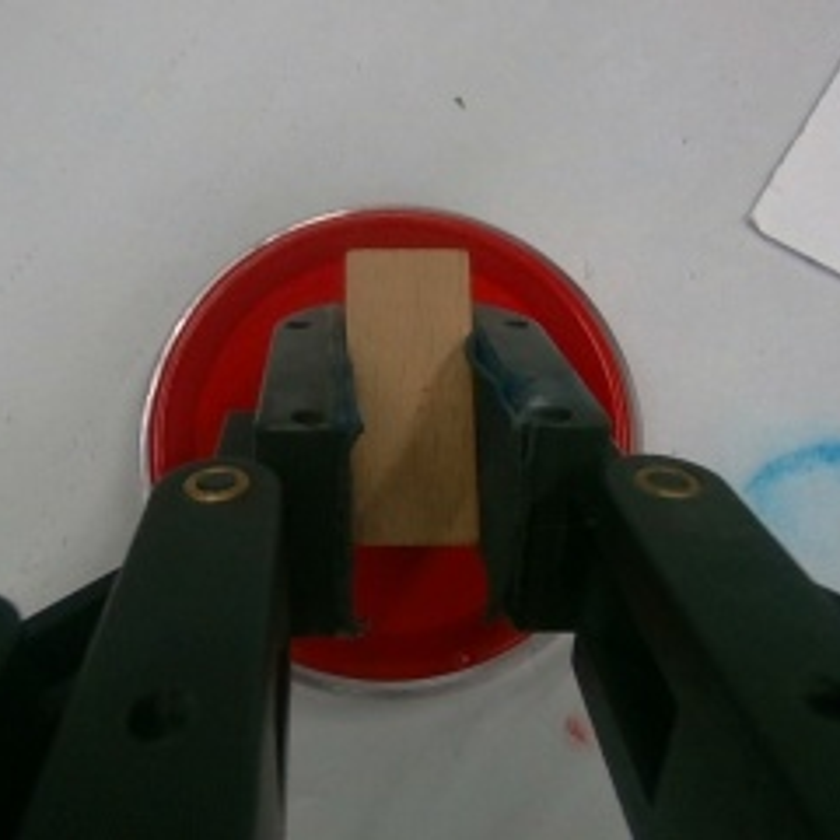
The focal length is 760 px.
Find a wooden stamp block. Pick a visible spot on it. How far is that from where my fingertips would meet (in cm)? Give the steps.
Where the fingertips would meet: pixel (394, 387), depth ≈ 10.8 cm
Wooden stamp block: pixel (414, 393), depth ≈ 10.1 cm
Forward = object depth - fingertip depth = 10.1 - 10.8 = -0.7 cm
Right of the fingertips ≈ 0.2 cm
Down from the fingertips ≈ 0.1 cm
Distance = sqrt(forward^2 + right^2 + down^2) = sqrt((-0.7)^2 + 0.2^2 + 0.1^2) = 0.7 cm
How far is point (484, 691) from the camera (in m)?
0.12
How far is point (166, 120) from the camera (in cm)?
15.2
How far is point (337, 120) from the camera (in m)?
0.15
